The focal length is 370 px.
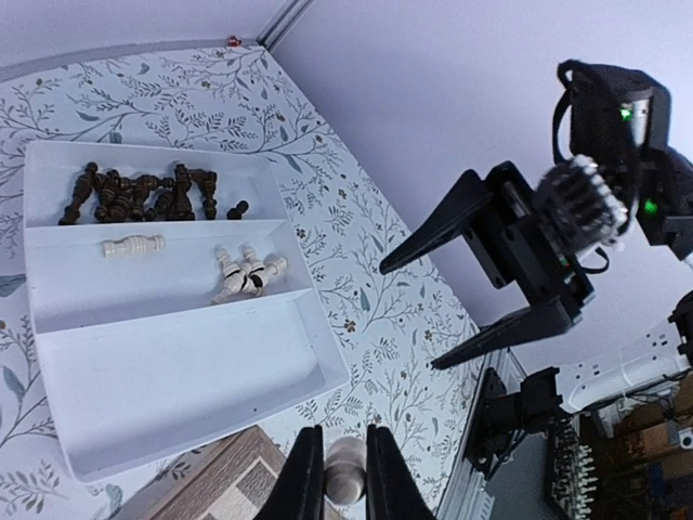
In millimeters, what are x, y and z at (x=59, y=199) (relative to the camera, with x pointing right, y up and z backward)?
(-246, 48, -253)

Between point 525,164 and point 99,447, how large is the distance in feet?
2.13

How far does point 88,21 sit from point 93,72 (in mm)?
70

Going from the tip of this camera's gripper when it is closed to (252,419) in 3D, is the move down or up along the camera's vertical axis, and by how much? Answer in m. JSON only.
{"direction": "down", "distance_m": 0.083}

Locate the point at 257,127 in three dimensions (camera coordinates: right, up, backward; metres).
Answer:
(-0.119, 0.176, -0.480)

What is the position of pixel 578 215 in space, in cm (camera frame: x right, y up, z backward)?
(9.1, 1.5, -12.3)

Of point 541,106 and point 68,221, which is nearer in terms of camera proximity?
point 68,221

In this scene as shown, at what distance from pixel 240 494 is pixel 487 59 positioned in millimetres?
639

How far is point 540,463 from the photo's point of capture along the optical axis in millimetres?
626

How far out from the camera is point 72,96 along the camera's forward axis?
0.967ft

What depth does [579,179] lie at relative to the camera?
0.404ft

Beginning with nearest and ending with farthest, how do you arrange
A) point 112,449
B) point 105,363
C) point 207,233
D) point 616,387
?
point 112,449 → point 105,363 → point 207,233 → point 616,387

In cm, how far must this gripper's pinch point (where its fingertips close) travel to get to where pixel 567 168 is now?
12.8

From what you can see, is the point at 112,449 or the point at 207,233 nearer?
the point at 112,449

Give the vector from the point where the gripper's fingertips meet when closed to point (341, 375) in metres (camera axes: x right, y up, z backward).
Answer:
(-0.002, -0.069, -0.265)

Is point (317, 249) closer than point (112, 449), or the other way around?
point (112, 449)

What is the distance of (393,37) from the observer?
1.799 feet

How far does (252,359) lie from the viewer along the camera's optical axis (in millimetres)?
327

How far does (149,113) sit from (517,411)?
0.65 m

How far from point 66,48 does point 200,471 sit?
0.48 m

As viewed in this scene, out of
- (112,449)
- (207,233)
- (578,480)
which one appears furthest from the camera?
(578,480)

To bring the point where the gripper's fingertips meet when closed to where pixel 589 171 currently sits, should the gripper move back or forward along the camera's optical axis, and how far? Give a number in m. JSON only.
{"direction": "forward", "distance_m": 0.028}

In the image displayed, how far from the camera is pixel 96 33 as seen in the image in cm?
33.2

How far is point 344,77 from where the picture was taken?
0.62 meters

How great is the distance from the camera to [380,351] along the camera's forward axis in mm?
454

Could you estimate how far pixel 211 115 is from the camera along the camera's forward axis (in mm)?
430

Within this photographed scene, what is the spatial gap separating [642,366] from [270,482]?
18.01 inches
